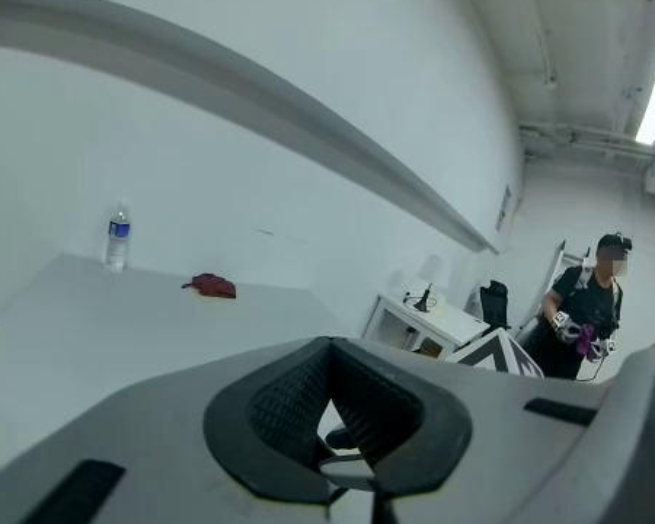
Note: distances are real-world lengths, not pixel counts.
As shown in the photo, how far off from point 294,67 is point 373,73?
1.077 feet

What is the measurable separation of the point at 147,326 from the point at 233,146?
1.878ft

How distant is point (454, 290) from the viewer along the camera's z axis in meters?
2.201

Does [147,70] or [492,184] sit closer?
[147,70]

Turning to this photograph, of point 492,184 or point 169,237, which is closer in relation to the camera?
point 169,237

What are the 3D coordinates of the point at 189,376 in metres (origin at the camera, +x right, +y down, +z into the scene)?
(-0.051, 0.044, 0.071)

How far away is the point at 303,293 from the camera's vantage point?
957mm

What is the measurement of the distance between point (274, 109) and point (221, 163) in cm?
25.9

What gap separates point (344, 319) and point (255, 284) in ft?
1.983

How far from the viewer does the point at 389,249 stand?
4.111ft

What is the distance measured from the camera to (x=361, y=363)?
89 millimetres

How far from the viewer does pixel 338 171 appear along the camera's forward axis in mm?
858

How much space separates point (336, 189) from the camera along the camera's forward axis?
893 millimetres

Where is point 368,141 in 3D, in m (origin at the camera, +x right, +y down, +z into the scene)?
(0.161, -0.453, 0.750)

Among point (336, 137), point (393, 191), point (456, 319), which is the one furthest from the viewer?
point (456, 319)

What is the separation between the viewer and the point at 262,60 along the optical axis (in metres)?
0.423

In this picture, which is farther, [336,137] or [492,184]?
[492,184]

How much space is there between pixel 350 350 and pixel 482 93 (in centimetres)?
196.8

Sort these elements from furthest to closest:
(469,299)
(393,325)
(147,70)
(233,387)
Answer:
(469,299), (393,325), (147,70), (233,387)

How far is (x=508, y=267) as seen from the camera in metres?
2.724

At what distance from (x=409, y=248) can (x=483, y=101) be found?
4.168 feet

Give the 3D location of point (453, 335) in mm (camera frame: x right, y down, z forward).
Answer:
(652, 395, 1051)

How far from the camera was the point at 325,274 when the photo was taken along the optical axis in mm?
1042
